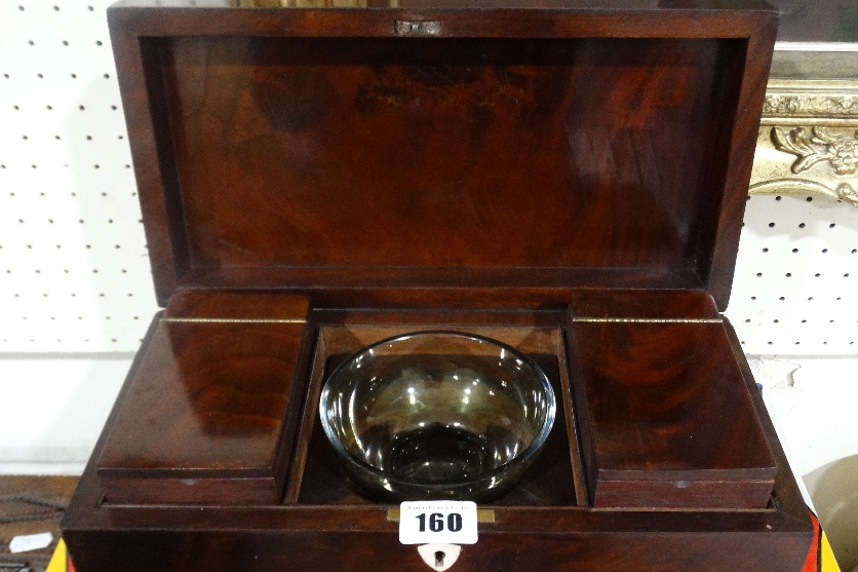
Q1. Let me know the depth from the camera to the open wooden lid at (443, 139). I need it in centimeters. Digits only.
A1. 56.8

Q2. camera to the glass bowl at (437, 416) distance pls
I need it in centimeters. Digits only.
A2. 60.2

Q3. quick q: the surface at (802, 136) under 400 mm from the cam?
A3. nope

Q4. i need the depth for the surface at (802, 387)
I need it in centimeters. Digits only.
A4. 77.1

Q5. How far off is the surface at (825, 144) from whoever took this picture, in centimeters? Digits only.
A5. 60.9

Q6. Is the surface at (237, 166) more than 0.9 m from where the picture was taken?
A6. nope

